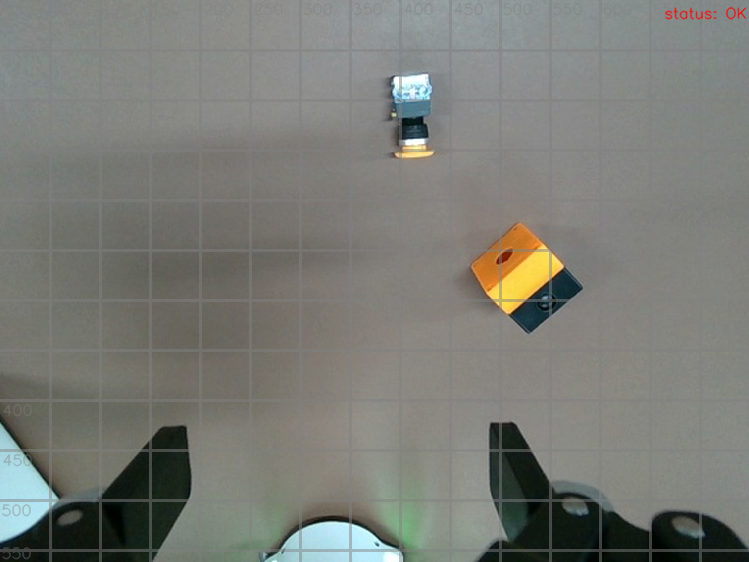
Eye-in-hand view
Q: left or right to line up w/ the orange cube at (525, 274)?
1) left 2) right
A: 2)
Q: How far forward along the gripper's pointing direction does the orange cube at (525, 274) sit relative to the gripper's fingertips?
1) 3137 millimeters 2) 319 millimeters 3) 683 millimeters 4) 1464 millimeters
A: 2)
